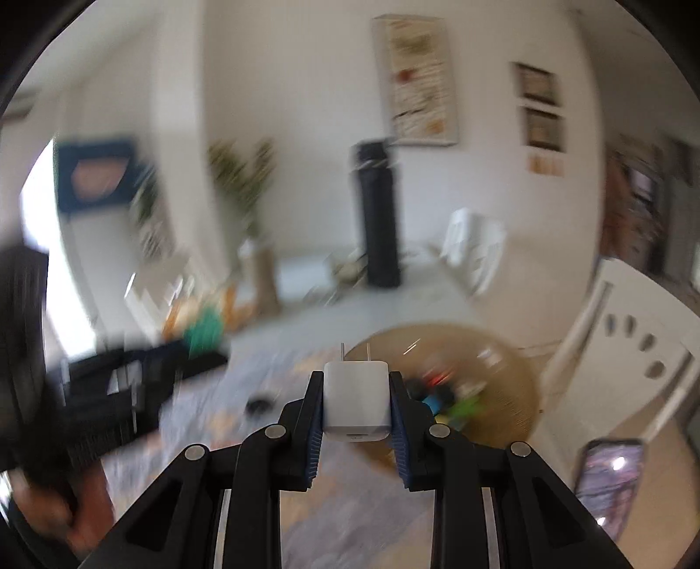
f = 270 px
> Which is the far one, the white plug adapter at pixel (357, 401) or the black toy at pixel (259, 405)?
black toy
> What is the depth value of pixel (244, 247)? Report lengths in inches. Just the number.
22.3
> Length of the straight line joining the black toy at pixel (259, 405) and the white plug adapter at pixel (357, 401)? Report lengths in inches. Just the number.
12.4
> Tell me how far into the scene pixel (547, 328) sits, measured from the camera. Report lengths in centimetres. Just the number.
132.3
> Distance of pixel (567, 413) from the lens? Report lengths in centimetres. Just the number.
48.5
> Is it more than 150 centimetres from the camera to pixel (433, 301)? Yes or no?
no
